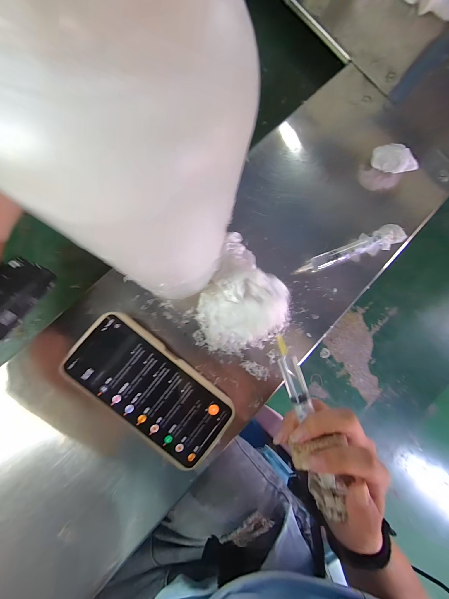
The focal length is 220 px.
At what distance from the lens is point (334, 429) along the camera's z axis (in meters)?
0.17

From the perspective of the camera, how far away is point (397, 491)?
1088 millimetres

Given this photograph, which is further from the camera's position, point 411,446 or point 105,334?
point 411,446

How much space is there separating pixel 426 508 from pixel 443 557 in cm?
20.7

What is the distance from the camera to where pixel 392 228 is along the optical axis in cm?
27.6

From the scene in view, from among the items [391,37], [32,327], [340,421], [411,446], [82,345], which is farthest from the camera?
[411,446]

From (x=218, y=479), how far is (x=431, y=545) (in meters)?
1.48

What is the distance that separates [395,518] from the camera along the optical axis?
43.83 inches

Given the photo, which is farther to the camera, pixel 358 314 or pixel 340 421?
pixel 358 314

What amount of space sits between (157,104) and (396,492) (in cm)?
166.7

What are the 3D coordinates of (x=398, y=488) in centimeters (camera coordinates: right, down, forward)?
(84.0, 91.4, 108.5)

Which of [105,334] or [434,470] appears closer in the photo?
[105,334]

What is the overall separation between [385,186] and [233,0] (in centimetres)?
36.0

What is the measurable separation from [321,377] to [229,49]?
1139 millimetres

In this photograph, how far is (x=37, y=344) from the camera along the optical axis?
24.3 cm

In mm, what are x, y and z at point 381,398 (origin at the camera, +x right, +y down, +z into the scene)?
(744, 467, 1066)

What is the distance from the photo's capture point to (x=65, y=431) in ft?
0.79

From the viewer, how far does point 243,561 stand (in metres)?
0.31

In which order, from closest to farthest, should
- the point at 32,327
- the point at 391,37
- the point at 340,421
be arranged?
the point at 340,421, the point at 32,327, the point at 391,37

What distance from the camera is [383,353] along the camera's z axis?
121.9 cm

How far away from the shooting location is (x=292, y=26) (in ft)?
1.09

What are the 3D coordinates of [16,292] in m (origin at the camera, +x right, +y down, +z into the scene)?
(-0.176, -0.006, 0.191)

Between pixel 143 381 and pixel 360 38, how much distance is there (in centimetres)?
54.4
